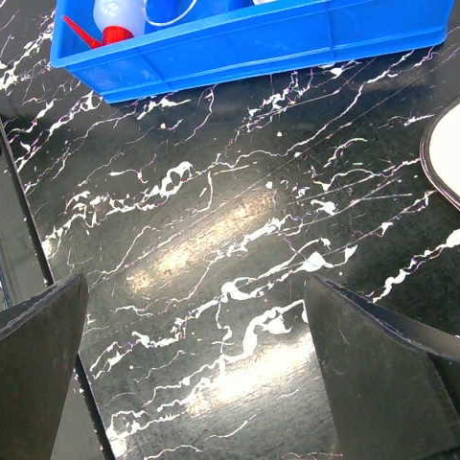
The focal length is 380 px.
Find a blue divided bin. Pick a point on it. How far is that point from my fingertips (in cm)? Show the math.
Where the fingertips would meet: pixel (194, 283), depth ≈ 14.9 cm
Blue divided bin: pixel (249, 40), depth ≈ 31.2 cm
Forward = object depth − fingertip depth = 31.2 − 14.9 = 16.3 cm
Right of the fingertips ≈ 4.4 cm
Down from the fingertips ≈ -18.1 cm
Distance = √(forward² + right² + down²) = √(16.3² + 4.4² + (-18.1)²) = 24.8 cm
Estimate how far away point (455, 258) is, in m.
0.27
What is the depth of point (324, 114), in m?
0.33
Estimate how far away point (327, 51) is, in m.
0.32
